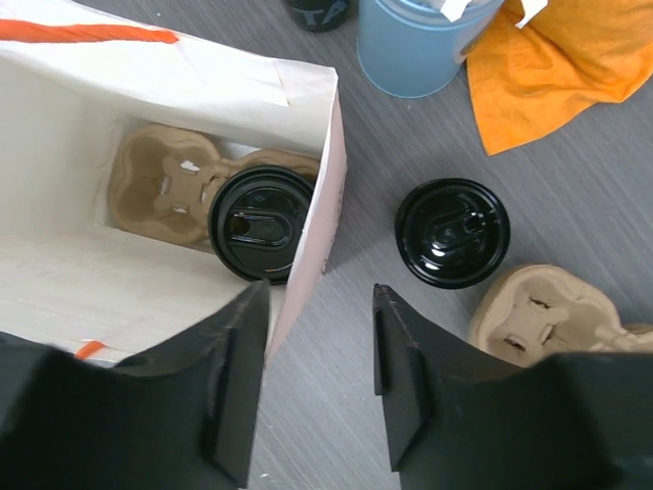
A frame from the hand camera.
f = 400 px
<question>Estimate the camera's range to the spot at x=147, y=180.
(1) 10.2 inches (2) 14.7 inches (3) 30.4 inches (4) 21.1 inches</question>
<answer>(2) 14.7 inches</answer>
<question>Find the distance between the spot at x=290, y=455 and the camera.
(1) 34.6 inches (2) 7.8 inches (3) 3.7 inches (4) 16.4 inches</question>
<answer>(4) 16.4 inches</answer>
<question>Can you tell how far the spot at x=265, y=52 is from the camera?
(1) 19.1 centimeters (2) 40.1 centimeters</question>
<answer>(2) 40.1 centimeters</answer>
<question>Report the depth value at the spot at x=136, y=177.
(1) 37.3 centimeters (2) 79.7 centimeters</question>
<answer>(1) 37.3 centimeters</answer>
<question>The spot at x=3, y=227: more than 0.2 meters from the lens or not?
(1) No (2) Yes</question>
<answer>(2) Yes</answer>
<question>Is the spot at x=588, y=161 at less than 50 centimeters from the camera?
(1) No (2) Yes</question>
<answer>(2) Yes</answer>
